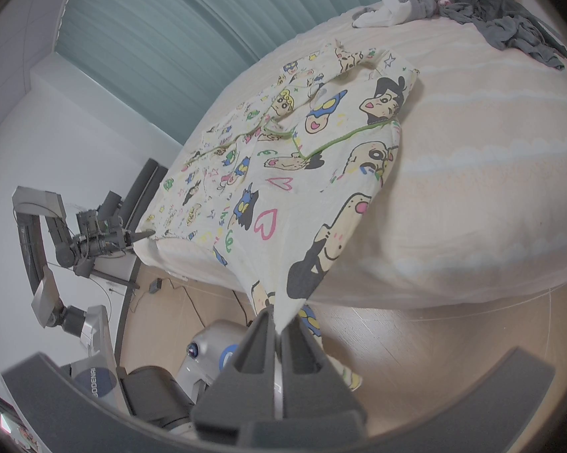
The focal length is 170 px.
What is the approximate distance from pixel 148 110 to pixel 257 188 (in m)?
2.615

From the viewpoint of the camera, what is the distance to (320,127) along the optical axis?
0.473 feet

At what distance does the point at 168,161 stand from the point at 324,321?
8.467 feet

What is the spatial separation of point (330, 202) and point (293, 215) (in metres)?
0.025

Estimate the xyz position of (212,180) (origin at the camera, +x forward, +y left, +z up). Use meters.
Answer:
(0.294, 0.129, 0.085)

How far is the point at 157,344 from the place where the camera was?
2.979 feet

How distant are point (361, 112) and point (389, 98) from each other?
0.033m

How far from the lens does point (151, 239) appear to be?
42.4cm

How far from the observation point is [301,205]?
0.107 metres

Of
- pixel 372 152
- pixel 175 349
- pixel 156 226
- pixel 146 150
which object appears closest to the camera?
pixel 372 152

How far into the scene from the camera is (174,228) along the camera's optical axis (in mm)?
327

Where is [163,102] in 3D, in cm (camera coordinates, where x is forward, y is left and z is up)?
(146.8, 142.3, 148.4)

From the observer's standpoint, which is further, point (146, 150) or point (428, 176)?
point (146, 150)

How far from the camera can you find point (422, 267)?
10.1 cm

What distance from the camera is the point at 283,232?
10.4 centimetres

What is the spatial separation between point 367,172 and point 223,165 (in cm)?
27.4

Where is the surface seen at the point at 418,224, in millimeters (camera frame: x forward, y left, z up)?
(98, -89, 1)

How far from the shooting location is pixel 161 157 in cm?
191.2

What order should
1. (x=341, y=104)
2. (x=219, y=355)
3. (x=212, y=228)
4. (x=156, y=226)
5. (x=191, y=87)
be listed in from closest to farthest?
(x=341, y=104), (x=212, y=228), (x=219, y=355), (x=156, y=226), (x=191, y=87)

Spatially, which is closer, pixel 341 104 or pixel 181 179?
pixel 341 104

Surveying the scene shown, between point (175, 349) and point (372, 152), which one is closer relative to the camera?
point (372, 152)

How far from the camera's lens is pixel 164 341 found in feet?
2.876

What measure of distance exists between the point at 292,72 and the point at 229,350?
64.7 cm
